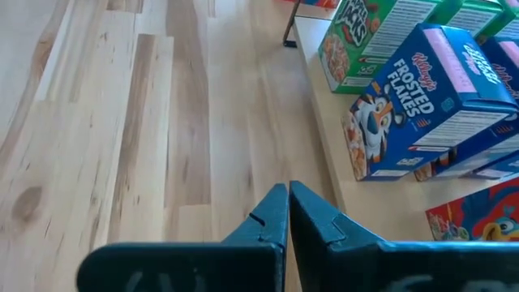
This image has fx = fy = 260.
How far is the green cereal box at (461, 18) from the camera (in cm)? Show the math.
Physical size ≈ 5.7 cm
Opposite edges: (429, 18), (497, 18)
Size in pixels = 497 − 429 = 68 px
Distance from the camera = focal length × physical size / size in pixels = 260 × 5.7 / 68 = 21.8 cm
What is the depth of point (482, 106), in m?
0.150
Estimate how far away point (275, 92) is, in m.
0.343
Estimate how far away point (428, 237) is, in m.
0.240
